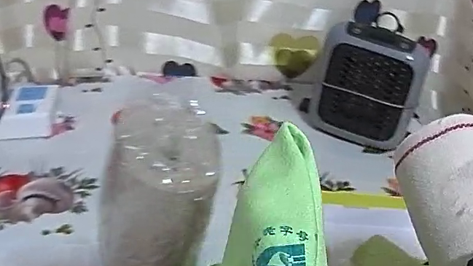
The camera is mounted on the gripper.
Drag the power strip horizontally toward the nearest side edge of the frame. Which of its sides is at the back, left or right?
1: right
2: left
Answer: 1
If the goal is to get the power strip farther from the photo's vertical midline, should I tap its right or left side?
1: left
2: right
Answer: 2
